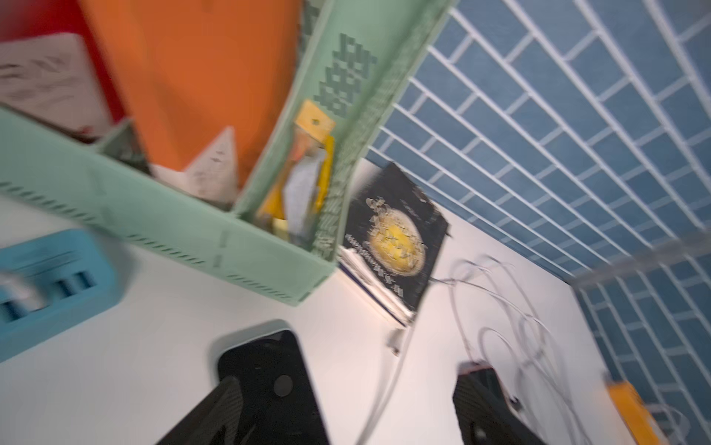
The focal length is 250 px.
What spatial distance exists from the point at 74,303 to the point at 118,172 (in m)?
0.08

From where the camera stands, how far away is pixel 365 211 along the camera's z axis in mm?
330

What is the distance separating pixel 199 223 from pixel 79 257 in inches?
3.08

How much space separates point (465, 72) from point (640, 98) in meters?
0.25

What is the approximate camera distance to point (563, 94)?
1.162ft

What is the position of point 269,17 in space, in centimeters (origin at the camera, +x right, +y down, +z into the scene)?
(-6.3, -16.7, 20.1)

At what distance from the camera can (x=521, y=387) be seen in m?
0.38

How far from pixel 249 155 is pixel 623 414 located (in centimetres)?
80.0

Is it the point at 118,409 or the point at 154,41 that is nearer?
the point at 154,41

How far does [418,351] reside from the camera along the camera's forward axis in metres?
0.31

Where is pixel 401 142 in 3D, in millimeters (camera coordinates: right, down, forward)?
(96, -158, 440)

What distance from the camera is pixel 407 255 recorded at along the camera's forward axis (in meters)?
0.34

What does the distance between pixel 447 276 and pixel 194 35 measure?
406 millimetres

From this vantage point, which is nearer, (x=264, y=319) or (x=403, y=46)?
(x=264, y=319)

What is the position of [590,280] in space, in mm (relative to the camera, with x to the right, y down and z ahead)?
(649, 103, 664)

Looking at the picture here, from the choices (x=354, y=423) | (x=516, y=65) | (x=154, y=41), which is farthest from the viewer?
(x=516, y=65)

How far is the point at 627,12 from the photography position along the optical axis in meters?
0.28

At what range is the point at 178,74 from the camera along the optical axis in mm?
129

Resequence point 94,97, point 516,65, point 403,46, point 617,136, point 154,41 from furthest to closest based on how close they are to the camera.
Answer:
point 617,136
point 516,65
point 403,46
point 94,97
point 154,41

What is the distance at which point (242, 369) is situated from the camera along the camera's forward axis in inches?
7.94

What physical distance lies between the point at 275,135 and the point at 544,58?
1.193ft

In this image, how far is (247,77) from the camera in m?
0.19

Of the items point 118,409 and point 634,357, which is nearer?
point 118,409
